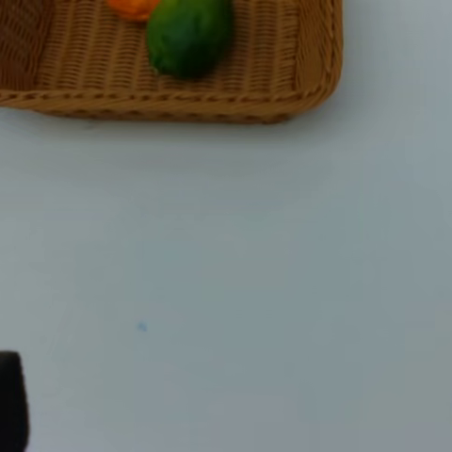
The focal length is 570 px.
Teleop check — nudging the hand 60 centimeters forward, would it still be short of the green fruit at pixel column 189, row 32? (yes/no)
no
Is it a move to the right to line the TCP up with the green fruit at pixel column 189, row 32? (yes/no)
no
wrist camera vertical offset from the gripper's centerline to the green fruit at pixel column 189, row 32
I'd say 4.6 centimeters up.
